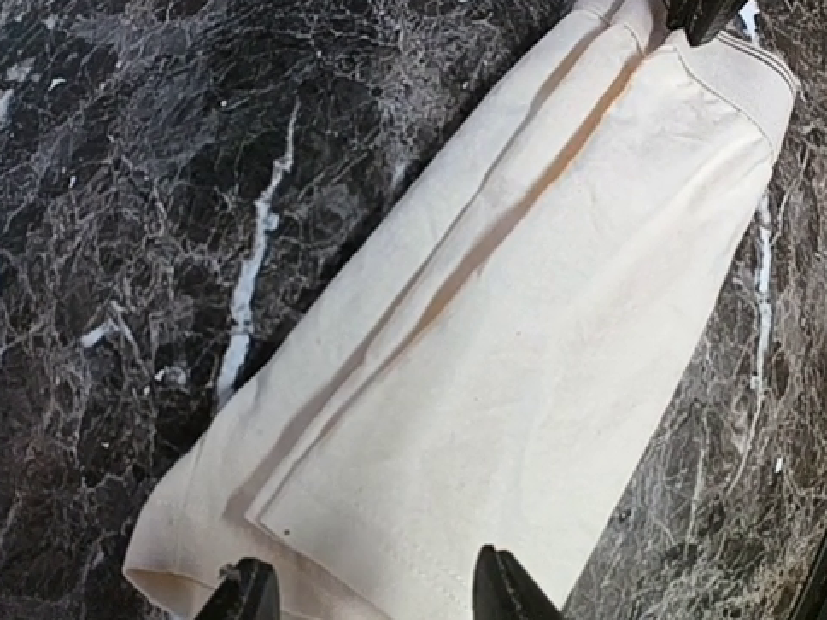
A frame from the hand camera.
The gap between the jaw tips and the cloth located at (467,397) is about 6 cm.
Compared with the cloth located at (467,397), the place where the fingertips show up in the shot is lower.
